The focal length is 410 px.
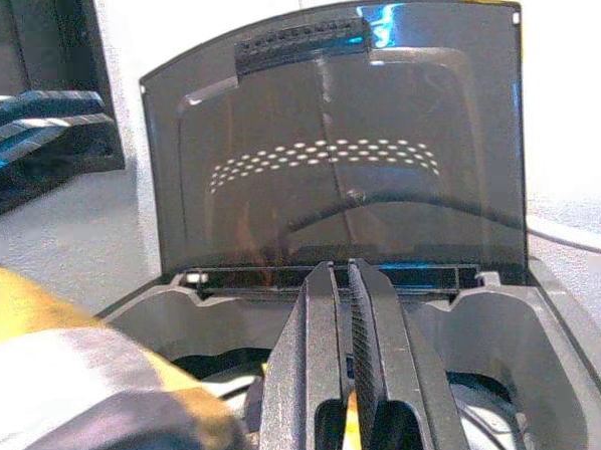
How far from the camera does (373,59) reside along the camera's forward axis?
1.321ft

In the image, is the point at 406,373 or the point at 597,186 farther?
the point at 597,186

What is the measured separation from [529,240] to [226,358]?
0.364 metres

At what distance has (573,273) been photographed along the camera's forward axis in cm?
51.8

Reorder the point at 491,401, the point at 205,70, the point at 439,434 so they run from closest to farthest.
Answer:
the point at 439,434, the point at 491,401, the point at 205,70

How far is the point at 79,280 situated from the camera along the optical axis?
58.6 centimetres

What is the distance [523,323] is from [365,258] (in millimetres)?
172

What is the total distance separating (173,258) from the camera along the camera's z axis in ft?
1.705

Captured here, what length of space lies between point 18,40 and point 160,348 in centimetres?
44.5

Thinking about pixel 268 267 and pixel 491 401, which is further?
pixel 268 267

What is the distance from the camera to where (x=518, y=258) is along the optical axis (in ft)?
1.284

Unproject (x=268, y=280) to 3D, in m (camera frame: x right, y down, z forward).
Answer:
(-0.037, 0.064, 0.476)

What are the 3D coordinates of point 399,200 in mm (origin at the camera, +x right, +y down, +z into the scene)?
(106, -27, 433)

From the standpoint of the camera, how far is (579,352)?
0.264 meters

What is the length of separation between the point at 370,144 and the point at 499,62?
141 millimetres

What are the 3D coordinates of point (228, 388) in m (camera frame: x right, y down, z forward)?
(-0.085, 0.194, 0.485)

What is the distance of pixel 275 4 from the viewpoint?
0.576 meters

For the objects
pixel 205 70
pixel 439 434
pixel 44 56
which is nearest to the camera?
pixel 439 434

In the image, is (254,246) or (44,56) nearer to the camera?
(254,246)

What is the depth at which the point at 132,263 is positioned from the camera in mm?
687

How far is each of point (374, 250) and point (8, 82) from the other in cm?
50.7

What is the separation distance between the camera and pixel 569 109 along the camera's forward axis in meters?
0.497

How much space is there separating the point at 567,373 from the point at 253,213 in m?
0.342
